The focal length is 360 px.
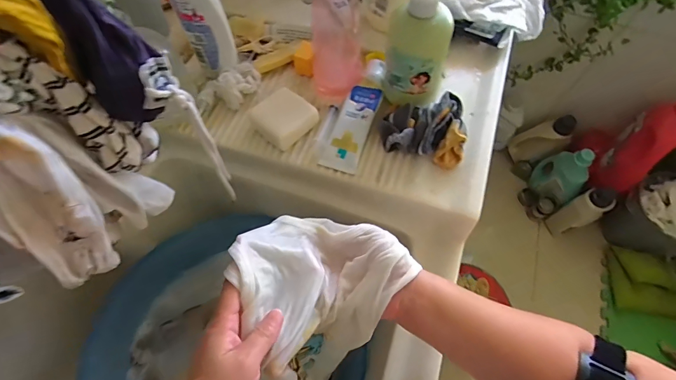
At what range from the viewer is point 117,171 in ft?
0.976

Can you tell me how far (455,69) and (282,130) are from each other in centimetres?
26.6

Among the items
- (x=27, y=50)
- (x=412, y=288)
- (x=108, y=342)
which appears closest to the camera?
(x=27, y=50)

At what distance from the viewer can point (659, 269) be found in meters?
1.336

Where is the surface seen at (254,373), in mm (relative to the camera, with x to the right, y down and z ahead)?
(-66, 144, 287)

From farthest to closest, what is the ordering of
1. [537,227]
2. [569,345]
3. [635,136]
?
[537,227]
[635,136]
[569,345]

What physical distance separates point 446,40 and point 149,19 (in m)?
0.400

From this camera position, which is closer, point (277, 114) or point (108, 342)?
point (277, 114)

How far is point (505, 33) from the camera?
50.8 cm

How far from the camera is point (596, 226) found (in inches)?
58.39

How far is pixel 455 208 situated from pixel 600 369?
0.194 metres

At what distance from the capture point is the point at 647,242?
1344mm

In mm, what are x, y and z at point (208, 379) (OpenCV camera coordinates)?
(-98, 143, 275)

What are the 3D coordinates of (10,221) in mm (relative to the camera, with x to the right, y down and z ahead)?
(-206, 20, 229)

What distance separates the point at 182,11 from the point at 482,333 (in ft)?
1.511

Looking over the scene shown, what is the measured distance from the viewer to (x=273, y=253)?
0.340 m

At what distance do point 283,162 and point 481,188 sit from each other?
239mm

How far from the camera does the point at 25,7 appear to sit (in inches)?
7.45

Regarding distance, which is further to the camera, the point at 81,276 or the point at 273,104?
the point at 273,104

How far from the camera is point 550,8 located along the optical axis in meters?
1.013

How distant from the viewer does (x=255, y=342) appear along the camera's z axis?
0.295m

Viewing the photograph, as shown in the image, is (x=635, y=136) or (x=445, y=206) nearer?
(x=445, y=206)

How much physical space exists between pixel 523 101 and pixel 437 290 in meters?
1.283
